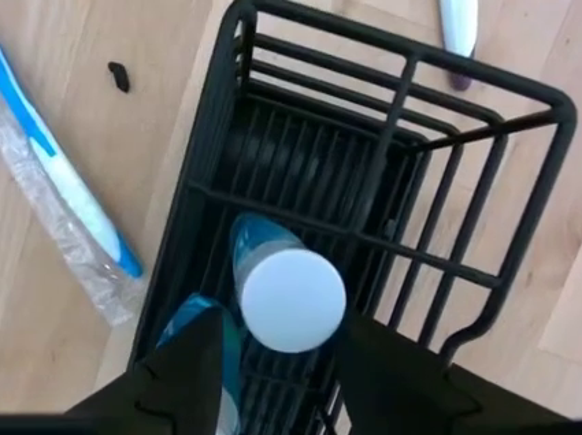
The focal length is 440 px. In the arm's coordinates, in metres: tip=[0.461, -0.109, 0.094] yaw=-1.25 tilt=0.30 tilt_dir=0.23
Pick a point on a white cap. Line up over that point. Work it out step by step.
White cap: at (293, 297)
Where the gripper would land: (278, 323)
Gap right in the picture ≈ 0.002 m
Gap up in the picture ≈ 0.009 m
Picture right, in the arm's axes = (cos(yaw), sin(yaw)) = (cos(-1.25), sin(-1.25)) = (0.315, -0.949)
Picture up, in the arm's axes = (-sin(yaw), cos(yaw)) = (0.949, 0.315)
Move = gap right × picture right + gap up × picture up = 0.002 × (0.315, -0.949) + 0.009 × (0.949, 0.315) = (0.009, 0.001) m
New position = tip + move = (0.461, -0.109) + (0.009, 0.001) = (0.470, -0.108) m
Length of the move = √(0.009² + 0.001²) = 0.009 m
Lined up to begin with (within 0.02 m)? 0.009 < 0.02, so yes
